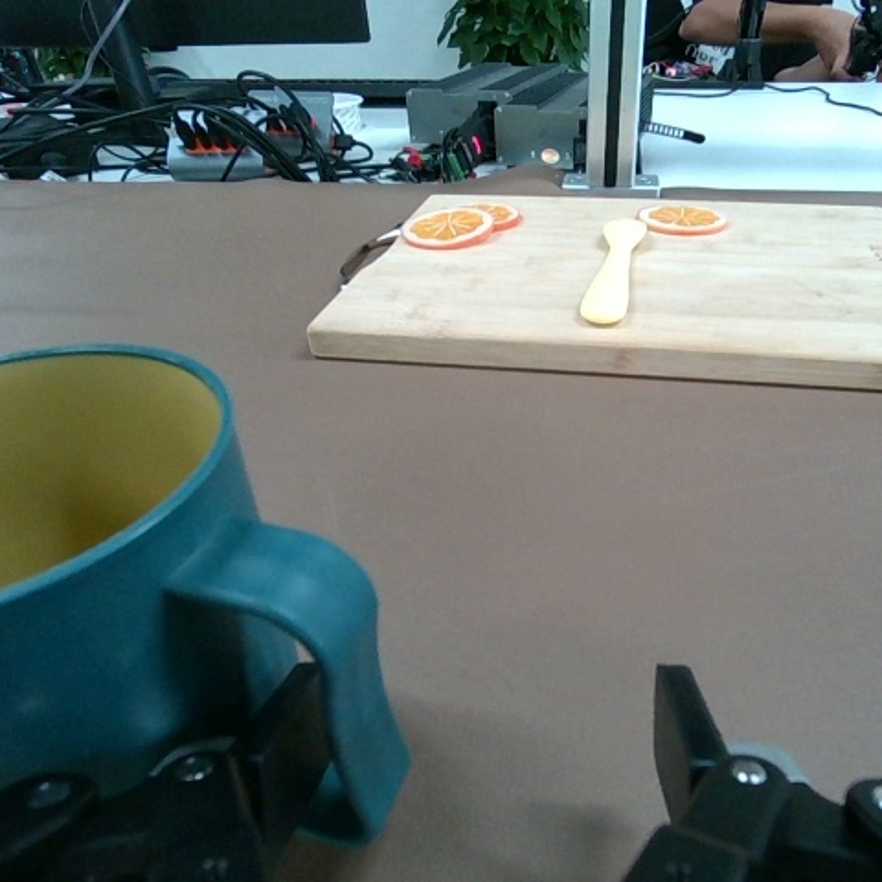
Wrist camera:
If the photo were flipped horizontally, which side would the cutting board at x=807, y=294 be on, left or right?
left

If someone accidentally deleted half the image and the part of the cutting board at x=807, y=294 vanished, which half went, right or left?
right

If this image were displayed mirrored, would the cup at x=129, y=614 show up on the right or left half?
right

